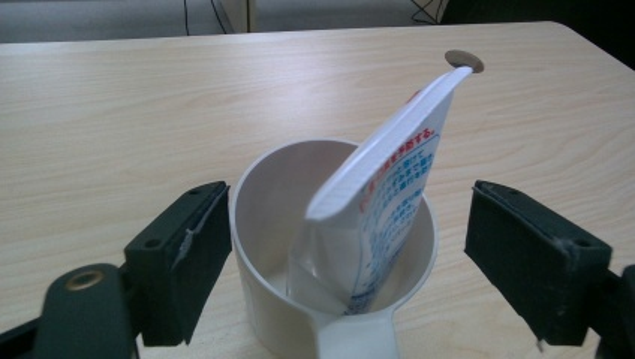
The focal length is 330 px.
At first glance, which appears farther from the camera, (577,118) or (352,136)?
(577,118)

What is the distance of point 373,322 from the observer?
0.312 ft

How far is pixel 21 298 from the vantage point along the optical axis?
174mm

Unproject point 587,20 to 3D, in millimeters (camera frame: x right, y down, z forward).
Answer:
(833, -493, 996)

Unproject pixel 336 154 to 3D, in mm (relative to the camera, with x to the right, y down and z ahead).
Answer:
(8, -11, 148)

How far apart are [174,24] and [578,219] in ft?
4.690

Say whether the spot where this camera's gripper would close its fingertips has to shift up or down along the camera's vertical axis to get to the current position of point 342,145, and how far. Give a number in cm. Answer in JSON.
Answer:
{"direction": "up", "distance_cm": 2.3}

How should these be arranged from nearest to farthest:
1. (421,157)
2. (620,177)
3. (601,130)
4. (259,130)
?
(421,157), (259,130), (620,177), (601,130)

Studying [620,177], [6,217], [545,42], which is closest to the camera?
[6,217]

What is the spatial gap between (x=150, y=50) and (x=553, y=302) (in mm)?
368

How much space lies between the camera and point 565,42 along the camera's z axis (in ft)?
1.499

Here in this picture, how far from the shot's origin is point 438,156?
0.282 meters

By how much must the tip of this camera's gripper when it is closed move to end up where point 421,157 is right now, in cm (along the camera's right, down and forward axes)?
(1.9, -1.3, -2.5)

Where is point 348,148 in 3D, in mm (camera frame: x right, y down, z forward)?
(14, -14, 146)

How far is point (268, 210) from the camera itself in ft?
0.513

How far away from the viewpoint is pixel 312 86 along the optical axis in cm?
32.0

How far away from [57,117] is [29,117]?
0.019 m

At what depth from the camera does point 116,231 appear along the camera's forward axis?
0.669 ft

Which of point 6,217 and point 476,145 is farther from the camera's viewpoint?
point 476,145

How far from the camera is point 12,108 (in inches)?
9.97

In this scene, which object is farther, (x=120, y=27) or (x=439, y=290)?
(x=120, y=27)

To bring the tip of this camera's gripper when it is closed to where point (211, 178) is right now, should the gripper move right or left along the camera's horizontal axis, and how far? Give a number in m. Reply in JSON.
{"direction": "left", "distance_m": 0.087}

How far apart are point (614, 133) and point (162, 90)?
0.452 m

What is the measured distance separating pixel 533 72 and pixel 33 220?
1.662 ft

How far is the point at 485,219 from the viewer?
3.49 inches

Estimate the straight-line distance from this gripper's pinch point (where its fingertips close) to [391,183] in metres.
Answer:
0.032
